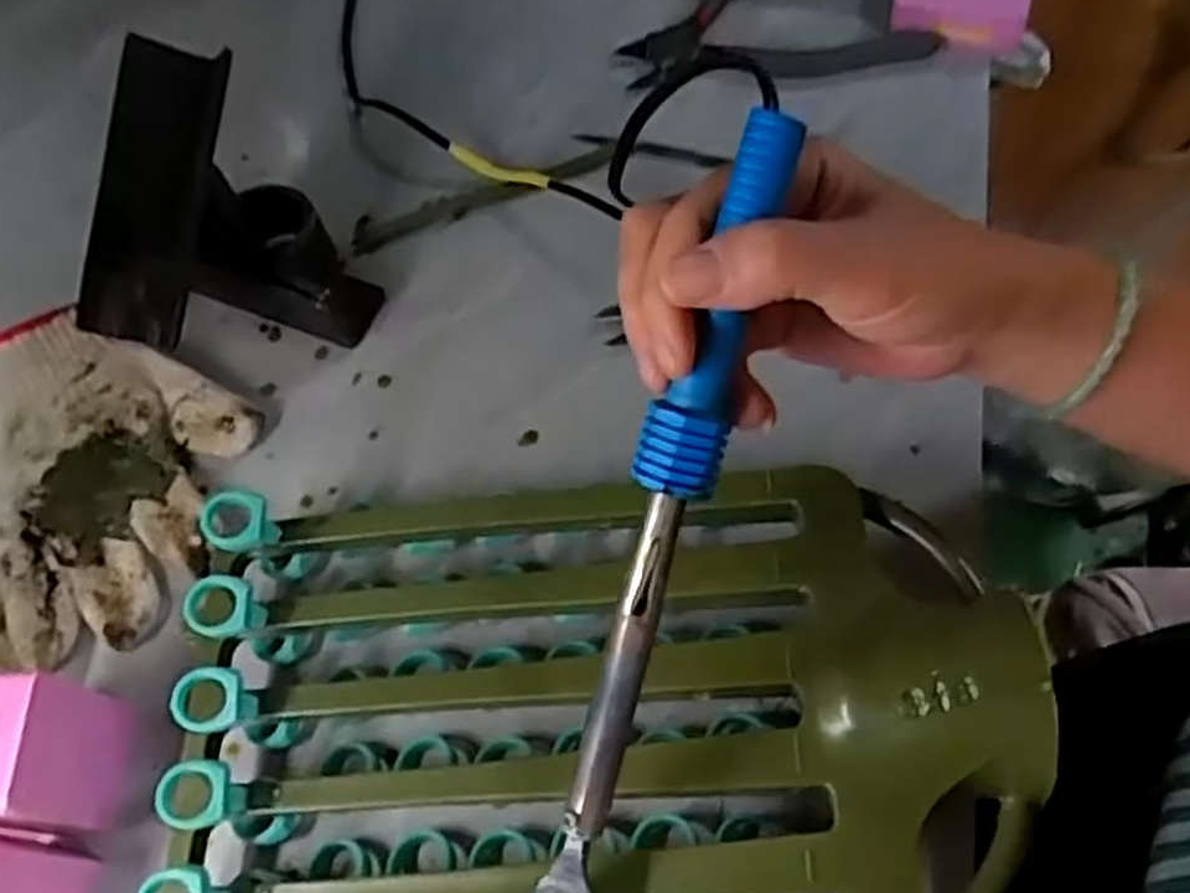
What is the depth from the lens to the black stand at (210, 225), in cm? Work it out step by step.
Edges: (164, 43), (164, 353)
True size across the view ≈ 14.9 cm
Size in pixels = 353 - 43 = 310 px
Focal length ≈ 960 px
Distance from the camera = focal length × true size / size in pixels = 960 × 14.9 / 310 = 46.1 cm
